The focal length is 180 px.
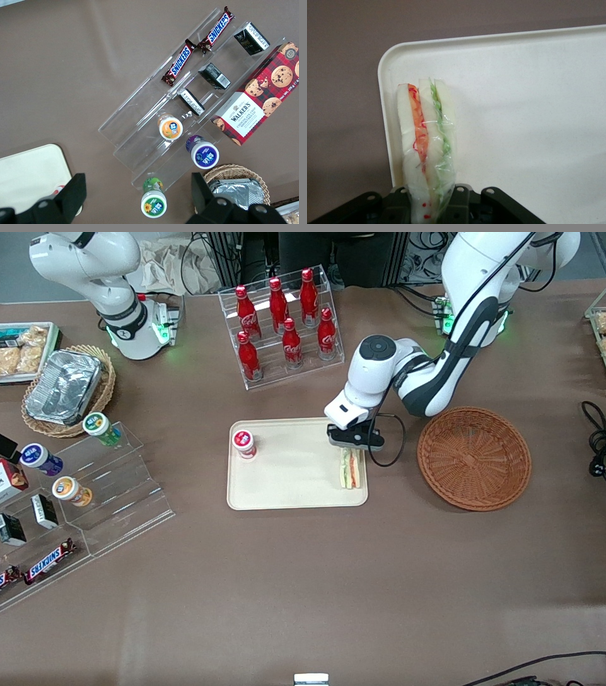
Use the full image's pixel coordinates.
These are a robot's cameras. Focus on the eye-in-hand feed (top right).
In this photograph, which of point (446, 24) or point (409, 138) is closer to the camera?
point (409, 138)

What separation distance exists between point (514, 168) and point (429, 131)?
0.442 ft

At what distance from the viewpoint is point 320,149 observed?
7.82 inches

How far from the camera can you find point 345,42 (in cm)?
20.8

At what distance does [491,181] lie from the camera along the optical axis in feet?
0.709

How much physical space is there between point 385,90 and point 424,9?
0.112 metres

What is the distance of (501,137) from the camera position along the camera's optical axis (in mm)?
220

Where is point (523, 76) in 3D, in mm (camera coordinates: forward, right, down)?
(228, 83, -48)

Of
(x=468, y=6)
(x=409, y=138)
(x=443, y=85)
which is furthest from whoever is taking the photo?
(x=468, y=6)

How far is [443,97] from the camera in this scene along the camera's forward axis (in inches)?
6.13

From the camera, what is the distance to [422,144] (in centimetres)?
12.8

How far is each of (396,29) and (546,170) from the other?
0.253 meters

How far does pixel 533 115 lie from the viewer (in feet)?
0.744

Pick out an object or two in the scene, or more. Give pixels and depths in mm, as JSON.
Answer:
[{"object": "wrapped wedge", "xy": [426, 149], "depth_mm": 126}]

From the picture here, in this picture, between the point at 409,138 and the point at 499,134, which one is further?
the point at 499,134

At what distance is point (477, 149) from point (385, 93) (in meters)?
0.125

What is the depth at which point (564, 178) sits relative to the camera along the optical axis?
227 millimetres

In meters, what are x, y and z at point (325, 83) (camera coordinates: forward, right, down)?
(0.203, -0.149, -0.035)
